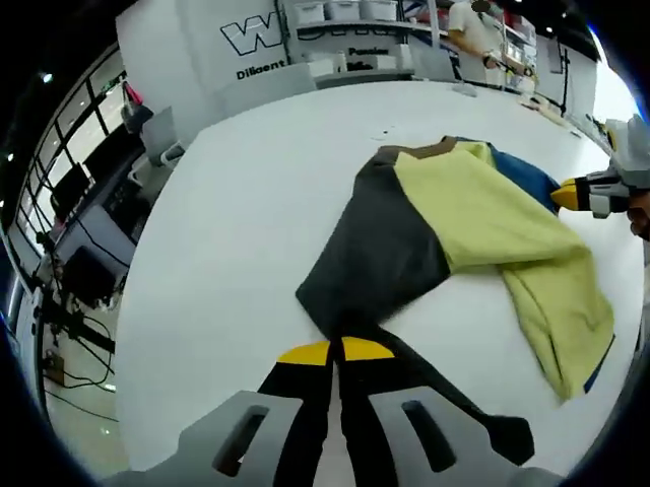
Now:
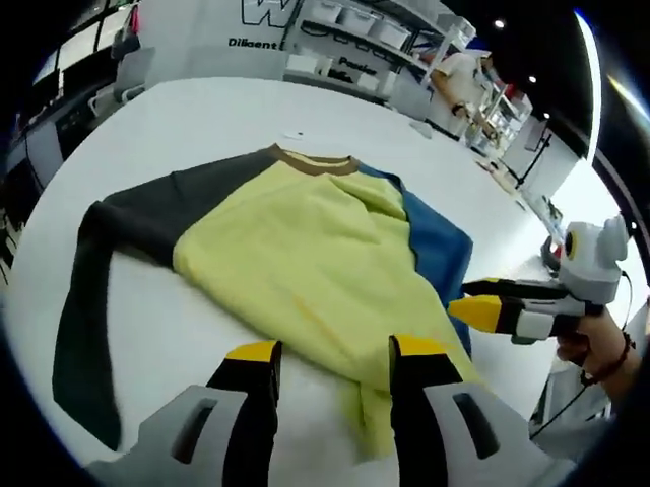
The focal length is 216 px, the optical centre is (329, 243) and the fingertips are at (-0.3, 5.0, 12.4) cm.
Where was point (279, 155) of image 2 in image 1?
[398, 149]
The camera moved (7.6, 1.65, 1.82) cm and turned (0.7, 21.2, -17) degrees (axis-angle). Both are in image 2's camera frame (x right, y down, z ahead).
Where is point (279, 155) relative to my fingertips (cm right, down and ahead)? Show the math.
Same point in image 1: (398, 149)
Lens distortion: too large to triangulate
Depth by eye ~ 25.9 cm
Right of the camera ~ -6.5 cm
Down from the camera ~ -11.4 cm
From the fingertips = (right, down, depth) - fingertips = (-6.5, -11.4, 25.9) - (-0.3, 5.0, 12.4) = (-6.2, -16.4, 13.5) cm
Between the fingers? no
